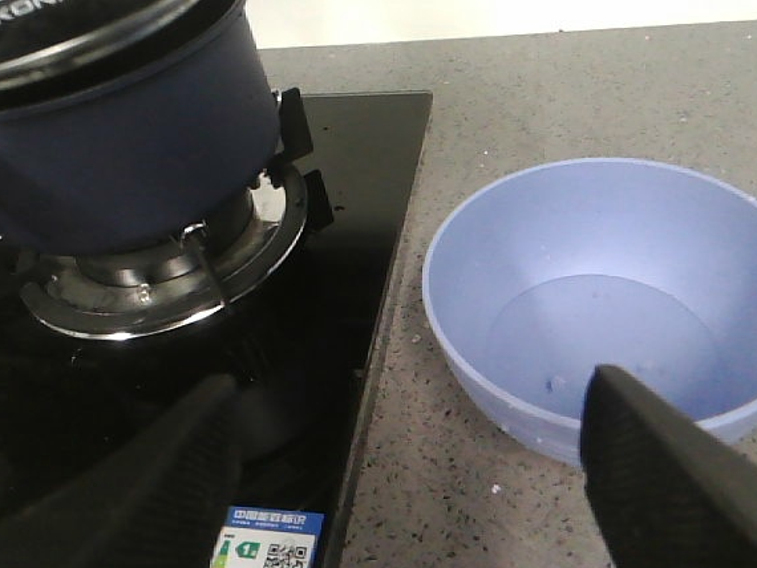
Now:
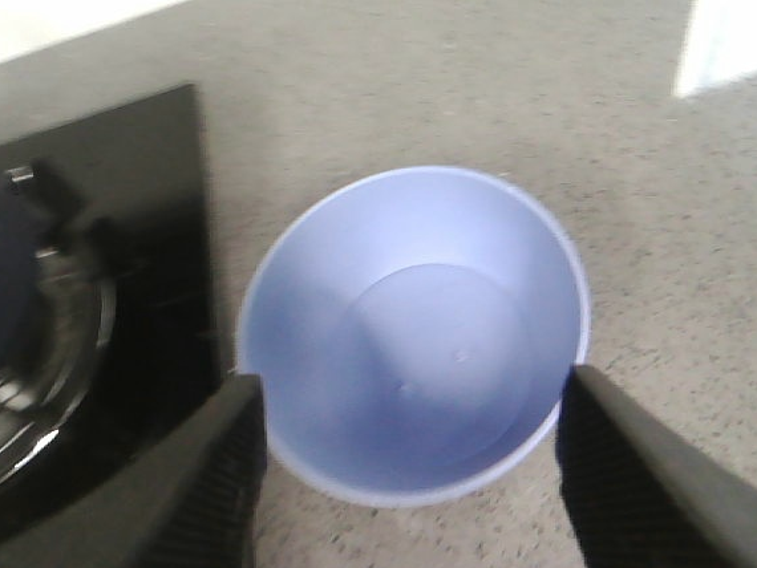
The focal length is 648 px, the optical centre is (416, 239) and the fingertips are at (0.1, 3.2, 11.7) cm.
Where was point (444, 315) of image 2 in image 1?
[624, 327]
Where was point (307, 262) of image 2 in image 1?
[498, 227]
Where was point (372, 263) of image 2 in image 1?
[561, 256]
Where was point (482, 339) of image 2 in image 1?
[668, 361]
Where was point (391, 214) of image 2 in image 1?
[596, 210]
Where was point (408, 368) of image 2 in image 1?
[574, 364]
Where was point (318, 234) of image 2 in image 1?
[516, 201]
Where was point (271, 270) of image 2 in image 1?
[461, 219]
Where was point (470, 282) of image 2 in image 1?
[663, 304]
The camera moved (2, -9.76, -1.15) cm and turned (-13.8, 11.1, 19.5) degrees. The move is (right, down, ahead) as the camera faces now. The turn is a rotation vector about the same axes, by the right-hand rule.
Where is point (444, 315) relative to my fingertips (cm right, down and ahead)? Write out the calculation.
In image 1: (624, 327)
Lens distortion: small
Corrected for the turn = (624, 327) rotated by (13.8, -11.1, -19.5) degrees = (485, 121)
Disparity in y = 121 - 315 = -194 px
Pixels from centre = 121 - 239 = -118 px
Depth = (focal length × move down - pixels from centre × move ahead) / disparity = (648 × (-9.76) - (-118) × (-1.15)) / (-194) = (-6324.48 - 135.7) / (-194) = -6460.18 / (-194) = 33.3 cm
Right of the camera = (x - centre x) × depth / focal length = (444 - 416) × 33.3 / 648 = 1.4 cm
Down from the camera = (y - centre y) × depth / focal length = (315 - 239) × 33.3 / 648 = 3.9 cm
From the fingertips = (right, down, depth) - fingertips = (1.4, 3.9, 33.3) - (0.1, 3.2, 11.7) = (1.3, 0.7, 21.6) cm
Between the fingers? no
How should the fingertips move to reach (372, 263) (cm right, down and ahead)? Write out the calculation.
In image 1: (561, 256)
Lens distortion: small
Corrected for the turn = (561, 256) rotated by (13.8, -11.1, -19.5) degrees = (408, 73)
Disparity in y = 73 - 263 = -190 px
Pixels from centre = 73 - 239 = -166 px
Depth = (focal length × move down - pixels from centre × move ahead) / disparity = (648 × (-9.76) - (-166) × (-1.15)) / (-190) = (-6324.48 - 190.9) / (-190) = -6515.38 / (-190) = 34.3 cm
Right of the camera = (x - centre x) × depth / focal length = (372 - 416) × 34.3 / 648 = -2.3 cm
Down from the camera = (y - centre y) × depth / focal length = (263 - 239) × 34.3 / 648 = 1.3 cm
From the fingertips = (right, down, depth) - fingertips = (-2.3, 1.3, 34.3) - (0.1, 3.2, 11.7) = (-2.4, -1.9, 22.6) cm
Between the fingers? no
